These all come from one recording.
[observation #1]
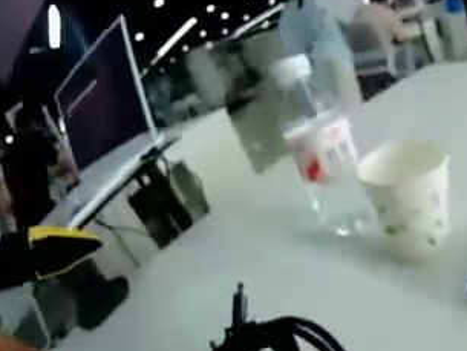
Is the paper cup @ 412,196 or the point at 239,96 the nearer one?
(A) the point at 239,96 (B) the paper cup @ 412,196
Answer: B
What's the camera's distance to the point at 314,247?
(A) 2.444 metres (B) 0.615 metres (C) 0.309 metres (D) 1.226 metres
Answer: C
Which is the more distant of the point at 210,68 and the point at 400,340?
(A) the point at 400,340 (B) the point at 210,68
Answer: B
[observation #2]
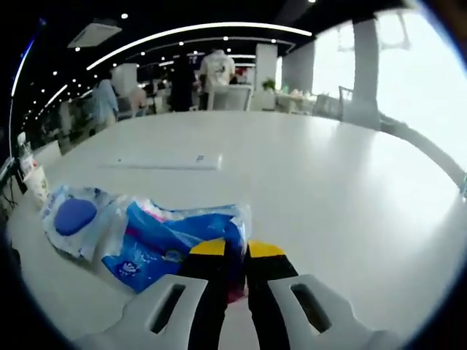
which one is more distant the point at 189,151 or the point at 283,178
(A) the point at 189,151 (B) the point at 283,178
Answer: A
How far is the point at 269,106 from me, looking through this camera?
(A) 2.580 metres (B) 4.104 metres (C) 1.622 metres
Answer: B
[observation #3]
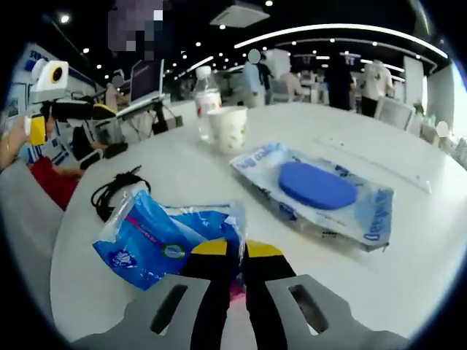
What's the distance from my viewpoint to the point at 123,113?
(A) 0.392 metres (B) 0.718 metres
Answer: A
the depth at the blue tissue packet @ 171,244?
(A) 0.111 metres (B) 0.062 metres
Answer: A
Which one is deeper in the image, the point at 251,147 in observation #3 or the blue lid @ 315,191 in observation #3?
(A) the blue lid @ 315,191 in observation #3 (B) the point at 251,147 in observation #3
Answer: B
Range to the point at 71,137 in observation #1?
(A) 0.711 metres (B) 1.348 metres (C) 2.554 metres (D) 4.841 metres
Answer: A
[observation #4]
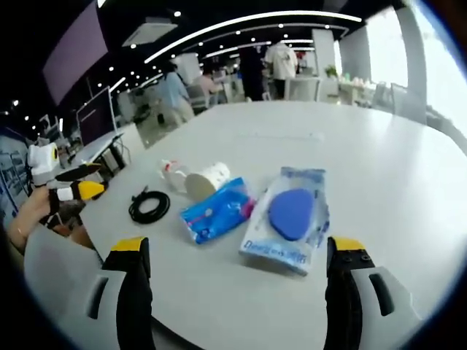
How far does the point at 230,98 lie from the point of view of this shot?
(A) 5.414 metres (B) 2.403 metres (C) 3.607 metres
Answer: C
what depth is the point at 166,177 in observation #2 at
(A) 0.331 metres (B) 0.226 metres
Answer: B
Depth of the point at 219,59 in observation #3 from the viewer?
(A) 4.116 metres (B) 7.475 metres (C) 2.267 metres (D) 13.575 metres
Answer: A
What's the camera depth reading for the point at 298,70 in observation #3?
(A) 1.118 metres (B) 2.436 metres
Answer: B
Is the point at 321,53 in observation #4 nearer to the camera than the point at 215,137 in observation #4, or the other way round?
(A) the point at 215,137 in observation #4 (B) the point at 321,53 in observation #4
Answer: A
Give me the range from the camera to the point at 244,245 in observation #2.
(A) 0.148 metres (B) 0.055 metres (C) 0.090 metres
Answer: C
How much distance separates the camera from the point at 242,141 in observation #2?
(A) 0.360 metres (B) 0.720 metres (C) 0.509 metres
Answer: A
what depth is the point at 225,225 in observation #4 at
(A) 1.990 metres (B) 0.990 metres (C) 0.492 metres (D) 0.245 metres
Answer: D
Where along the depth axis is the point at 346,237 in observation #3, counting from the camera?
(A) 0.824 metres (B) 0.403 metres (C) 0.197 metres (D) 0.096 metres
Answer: D
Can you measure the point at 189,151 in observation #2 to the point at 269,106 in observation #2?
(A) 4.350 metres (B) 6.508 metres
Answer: A
